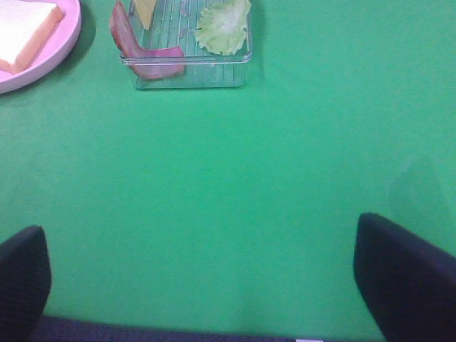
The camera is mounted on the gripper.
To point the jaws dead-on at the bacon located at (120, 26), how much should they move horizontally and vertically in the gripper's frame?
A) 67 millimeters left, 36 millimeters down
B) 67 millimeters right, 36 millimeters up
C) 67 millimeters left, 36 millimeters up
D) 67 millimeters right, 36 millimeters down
C

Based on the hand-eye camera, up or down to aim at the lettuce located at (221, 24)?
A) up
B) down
A

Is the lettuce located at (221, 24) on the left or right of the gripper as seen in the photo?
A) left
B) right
B

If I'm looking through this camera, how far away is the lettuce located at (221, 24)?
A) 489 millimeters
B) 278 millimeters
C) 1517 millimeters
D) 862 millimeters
A

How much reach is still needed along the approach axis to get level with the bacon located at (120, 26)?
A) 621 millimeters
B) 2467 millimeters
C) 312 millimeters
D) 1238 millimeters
C

